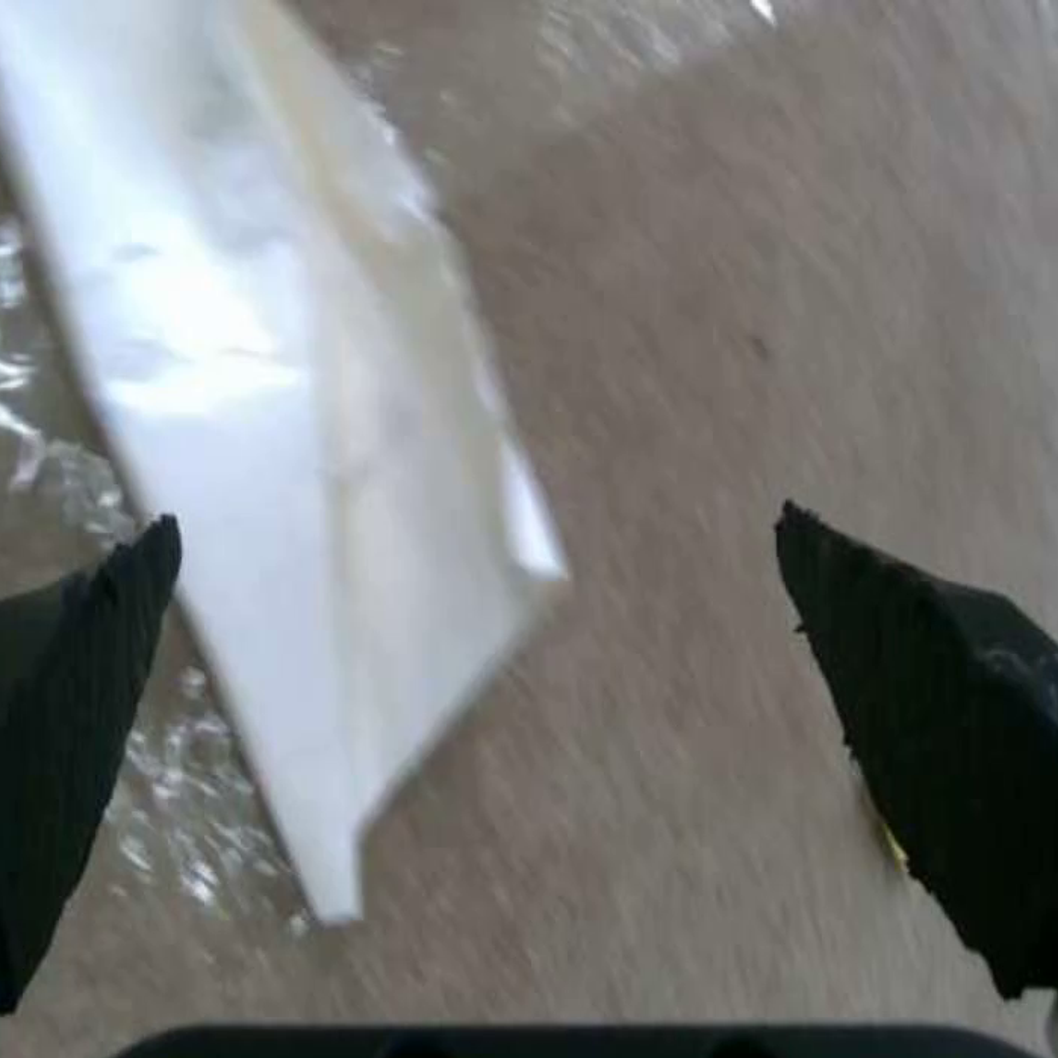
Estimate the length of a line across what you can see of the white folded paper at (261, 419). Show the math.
True size ≈ 11.9 cm
Opposite edges: (120, 470), (487, 339)
Size in pixels = √((487 − 120)² + (470 − 339)²) = 390 px
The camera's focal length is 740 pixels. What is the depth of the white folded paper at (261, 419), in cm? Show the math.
Depth = focal length × true size / size in pixels = 740 × 11.9 / 390 = 22.6 cm
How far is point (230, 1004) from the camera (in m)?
0.207
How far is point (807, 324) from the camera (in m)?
0.327
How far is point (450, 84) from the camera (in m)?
0.242
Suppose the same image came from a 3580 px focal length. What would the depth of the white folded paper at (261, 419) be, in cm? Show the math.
Depth = focal length × true size / size in pixels = 3580 × 11.9 / 390 = 109.2 cm
